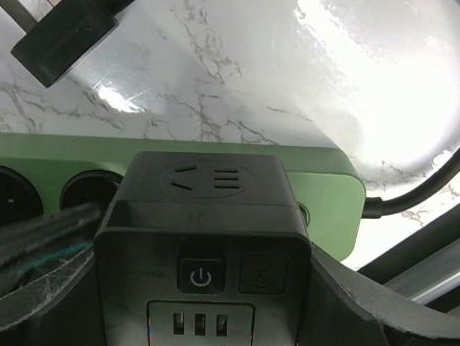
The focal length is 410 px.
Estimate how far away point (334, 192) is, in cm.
17.0
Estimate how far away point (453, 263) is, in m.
0.228
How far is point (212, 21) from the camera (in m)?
0.162
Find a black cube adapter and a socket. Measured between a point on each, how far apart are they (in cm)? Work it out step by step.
Black cube adapter: at (202, 244), depth ≈ 10.8 cm
Socket: at (200, 341), depth ≈ 12.1 cm
Offset in the image plane ≈ 3.1 cm
Depth offset = 12.1 - 10.8 = 1.3 cm
Distance = sqrt(offset in the image plane^2 + depth offset^2) = sqrt(3.1^2 + 1.3^2) = 3.4 cm
